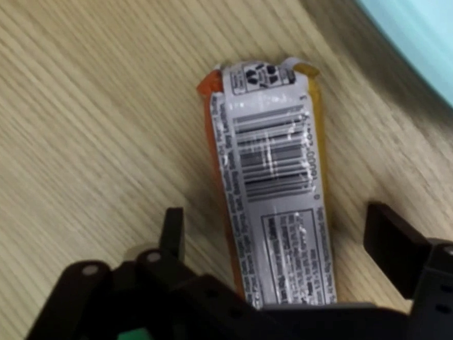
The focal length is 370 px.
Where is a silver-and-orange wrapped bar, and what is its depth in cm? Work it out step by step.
Location: (276, 190)
Edges: (220, 188), (325, 179)
Size in pixels = √((325 - 220)² + (188 - 179)²) = 105 px
Actual size ≈ 3.8 cm
Depth = focal length · actual size / size in pixels = 370 · 3.8 / 105 = 13.4 cm
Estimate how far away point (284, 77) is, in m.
0.13
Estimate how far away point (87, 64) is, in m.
0.16
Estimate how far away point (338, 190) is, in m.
0.16
